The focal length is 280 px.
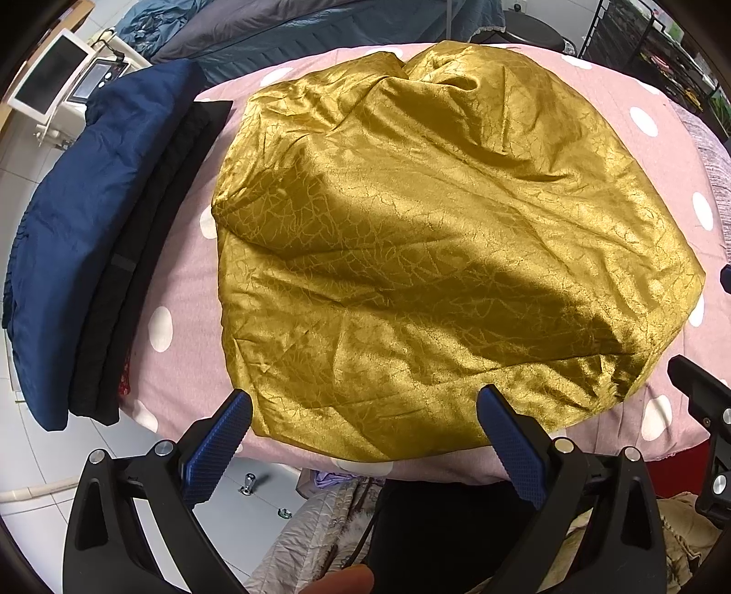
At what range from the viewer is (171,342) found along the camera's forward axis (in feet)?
1.17

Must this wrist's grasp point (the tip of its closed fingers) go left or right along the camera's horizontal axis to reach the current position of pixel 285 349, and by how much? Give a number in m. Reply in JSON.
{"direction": "left", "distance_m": 0.080}

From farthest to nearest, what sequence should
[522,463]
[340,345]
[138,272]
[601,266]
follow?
[138,272], [340,345], [601,266], [522,463]

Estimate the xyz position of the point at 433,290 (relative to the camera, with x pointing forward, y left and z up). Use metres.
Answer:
(0.197, -0.048, 0.012)

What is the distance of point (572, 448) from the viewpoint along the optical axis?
0.206 feet

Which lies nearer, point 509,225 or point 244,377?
point 509,225

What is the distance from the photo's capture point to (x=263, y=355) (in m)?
0.28

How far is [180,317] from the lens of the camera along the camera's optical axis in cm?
35.8

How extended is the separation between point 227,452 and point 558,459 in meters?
0.11

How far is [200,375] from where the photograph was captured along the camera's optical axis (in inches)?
13.25

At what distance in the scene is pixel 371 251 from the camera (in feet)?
0.68

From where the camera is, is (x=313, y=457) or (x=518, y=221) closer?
(x=518, y=221)

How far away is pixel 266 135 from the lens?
243mm

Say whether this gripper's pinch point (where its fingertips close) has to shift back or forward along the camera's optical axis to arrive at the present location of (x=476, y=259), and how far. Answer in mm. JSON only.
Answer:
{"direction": "forward", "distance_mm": 39}

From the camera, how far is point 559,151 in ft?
0.63

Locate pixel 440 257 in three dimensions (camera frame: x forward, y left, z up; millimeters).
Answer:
(182, -49, 33)

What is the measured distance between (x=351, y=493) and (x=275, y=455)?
484 mm

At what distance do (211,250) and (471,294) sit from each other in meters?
0.35

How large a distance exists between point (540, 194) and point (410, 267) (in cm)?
13.2

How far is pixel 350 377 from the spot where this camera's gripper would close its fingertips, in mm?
123

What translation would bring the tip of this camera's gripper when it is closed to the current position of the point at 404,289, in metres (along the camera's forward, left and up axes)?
(0.078, -0.029, 0.049)

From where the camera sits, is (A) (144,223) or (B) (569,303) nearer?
(B) (569,303)

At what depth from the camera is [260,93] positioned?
0.26 meters

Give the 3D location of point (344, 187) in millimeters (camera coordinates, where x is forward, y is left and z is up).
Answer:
(207, 17, 94)

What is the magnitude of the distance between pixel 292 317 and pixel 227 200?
0.499ft

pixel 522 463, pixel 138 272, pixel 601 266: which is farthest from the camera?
pixel 138 272

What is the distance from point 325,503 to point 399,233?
71.3 cm
